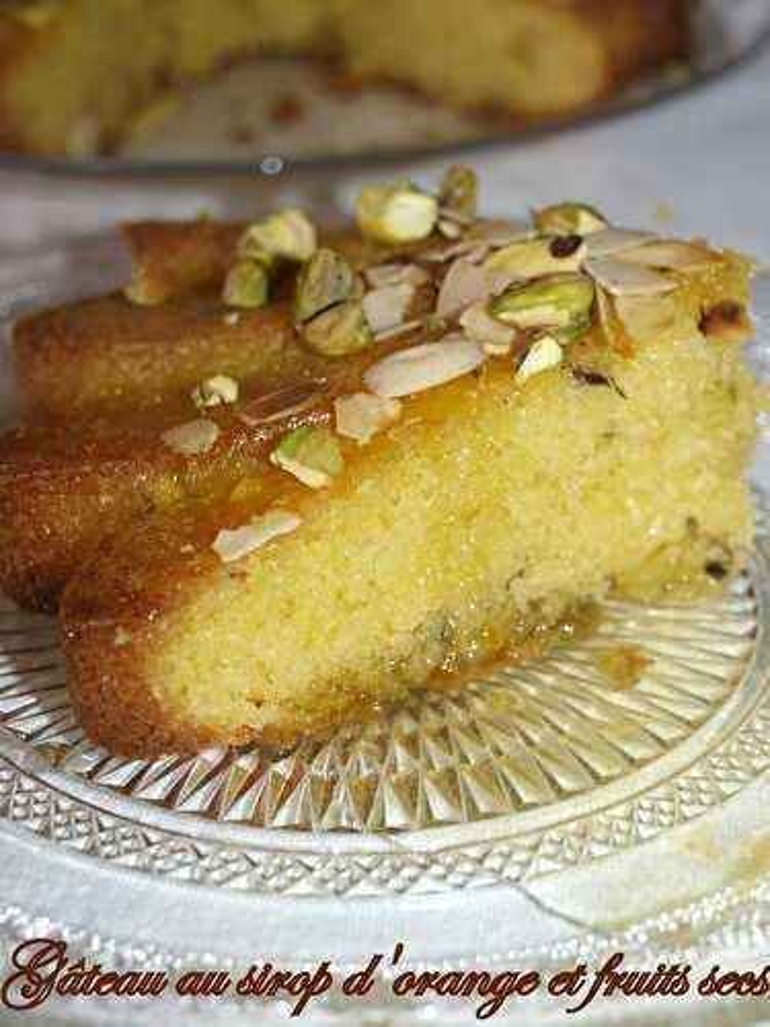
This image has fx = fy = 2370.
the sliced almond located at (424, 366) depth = 13.8 in
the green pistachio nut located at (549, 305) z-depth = 14.1 in
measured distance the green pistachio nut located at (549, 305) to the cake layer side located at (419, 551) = 1.7 in
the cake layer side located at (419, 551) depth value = 14.0 in
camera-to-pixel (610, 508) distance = 14.6 in
